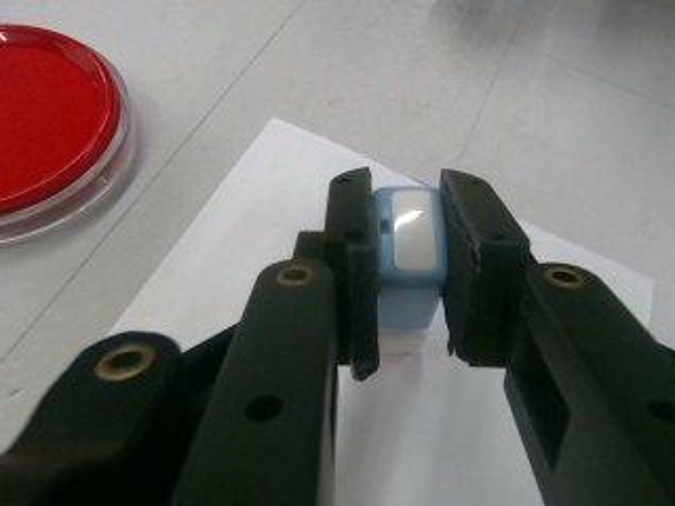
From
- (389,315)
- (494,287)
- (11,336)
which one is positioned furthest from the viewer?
(11,336)

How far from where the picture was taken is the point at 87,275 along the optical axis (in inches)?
5.57

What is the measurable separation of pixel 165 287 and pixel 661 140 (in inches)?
7.95

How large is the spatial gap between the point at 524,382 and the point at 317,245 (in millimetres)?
48

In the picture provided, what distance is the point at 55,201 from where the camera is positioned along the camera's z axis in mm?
140

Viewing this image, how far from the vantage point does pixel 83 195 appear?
0.479ft

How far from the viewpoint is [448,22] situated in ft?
0.68

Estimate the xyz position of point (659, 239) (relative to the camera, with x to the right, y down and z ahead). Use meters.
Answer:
(0.120, -0.005, 0.160)

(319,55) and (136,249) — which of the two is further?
(319,55)

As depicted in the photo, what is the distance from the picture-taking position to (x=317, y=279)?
0.08 meters

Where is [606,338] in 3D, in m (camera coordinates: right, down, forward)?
(0.038, 0.012, 0.061)

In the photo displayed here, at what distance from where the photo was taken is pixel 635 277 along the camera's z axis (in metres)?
0.15

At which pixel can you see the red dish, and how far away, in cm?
(7, 121), 15.0 cm

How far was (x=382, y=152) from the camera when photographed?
0.17m

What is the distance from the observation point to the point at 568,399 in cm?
6.1

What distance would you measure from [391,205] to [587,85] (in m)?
0.15

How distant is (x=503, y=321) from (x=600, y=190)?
11.3 centimetres

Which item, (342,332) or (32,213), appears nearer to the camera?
(342,332)
